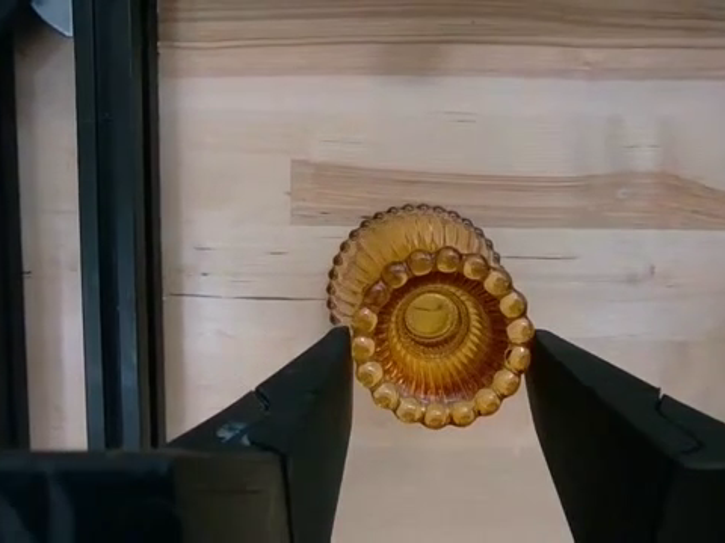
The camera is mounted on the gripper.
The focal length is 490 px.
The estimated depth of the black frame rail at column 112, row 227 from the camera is 18 centimeters.
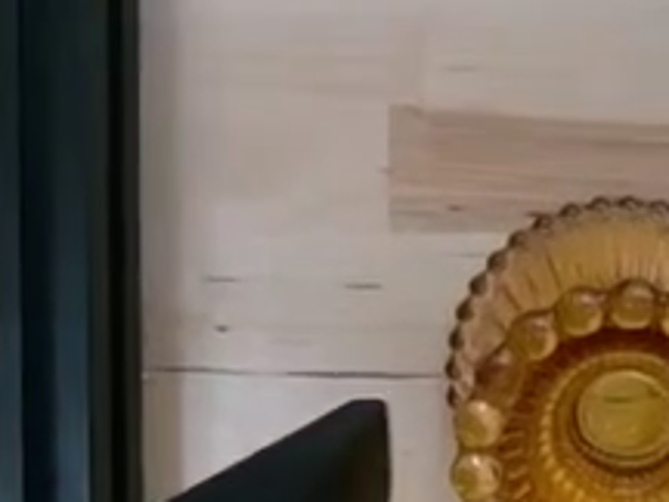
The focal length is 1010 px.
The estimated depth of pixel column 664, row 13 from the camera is 19 centimeters.
